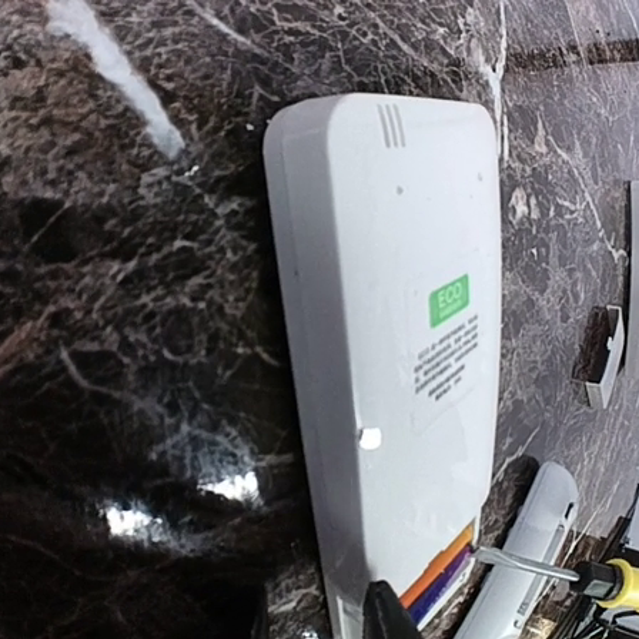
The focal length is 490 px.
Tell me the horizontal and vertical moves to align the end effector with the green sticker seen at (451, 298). 24 mm right, 58 mm up
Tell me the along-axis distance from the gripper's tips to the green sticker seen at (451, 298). ~23 mm
